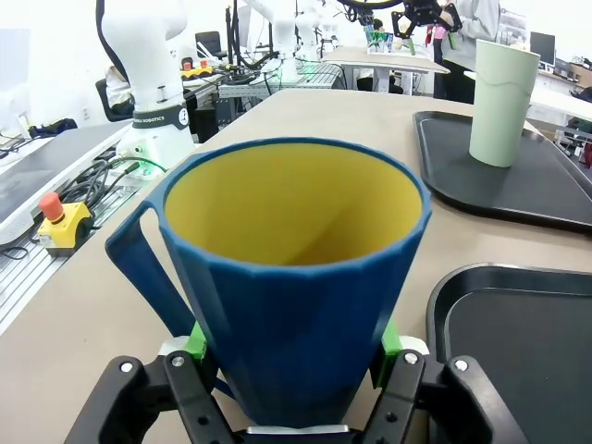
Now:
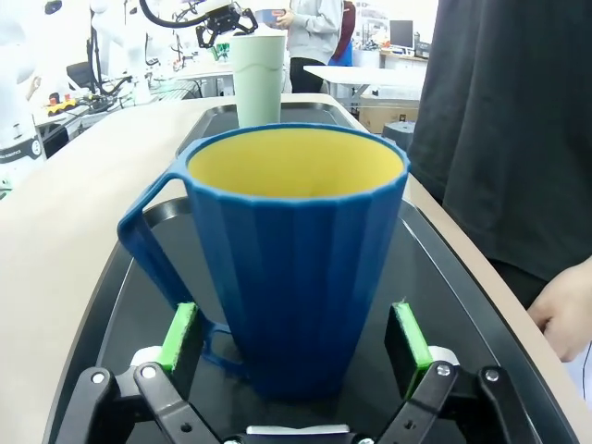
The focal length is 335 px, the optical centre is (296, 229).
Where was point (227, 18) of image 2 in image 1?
[428, 10]
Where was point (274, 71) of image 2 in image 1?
[527, 96]
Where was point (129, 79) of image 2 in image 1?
[276, 54]
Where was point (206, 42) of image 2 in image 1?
[402, 31]
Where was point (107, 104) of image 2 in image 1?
[248, 77]
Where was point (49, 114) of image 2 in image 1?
[182, 78]
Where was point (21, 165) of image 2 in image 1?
[163, 133]
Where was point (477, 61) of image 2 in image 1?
out of view
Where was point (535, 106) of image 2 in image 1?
out of view
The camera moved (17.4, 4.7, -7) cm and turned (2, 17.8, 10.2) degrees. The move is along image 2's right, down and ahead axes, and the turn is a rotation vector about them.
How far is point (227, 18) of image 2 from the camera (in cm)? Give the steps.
Same point in image 1: (428, 10)
Lens distortion: too large to triangulate
Depth ≈ 67.2 cm
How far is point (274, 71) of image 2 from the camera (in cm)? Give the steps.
Same point in image 1: (527, 96)
Lens distortion: too large to triangulate
Depth ≈ 46.0 cm
